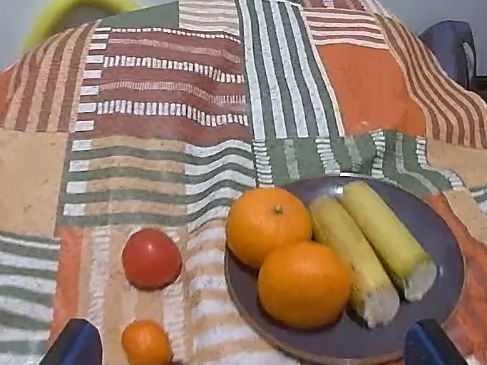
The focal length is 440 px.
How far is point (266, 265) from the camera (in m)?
0.296
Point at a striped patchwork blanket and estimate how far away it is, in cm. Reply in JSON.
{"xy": [167, 89], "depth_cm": 46.8}
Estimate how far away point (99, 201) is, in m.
0.389
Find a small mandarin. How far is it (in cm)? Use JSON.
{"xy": [145, 346], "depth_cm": 27.4}
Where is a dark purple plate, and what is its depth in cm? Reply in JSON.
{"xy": [442, 299], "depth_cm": 30.9}
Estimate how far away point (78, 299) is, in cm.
32.5
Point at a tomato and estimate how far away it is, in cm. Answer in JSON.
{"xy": [150, 257], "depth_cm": 33.3}
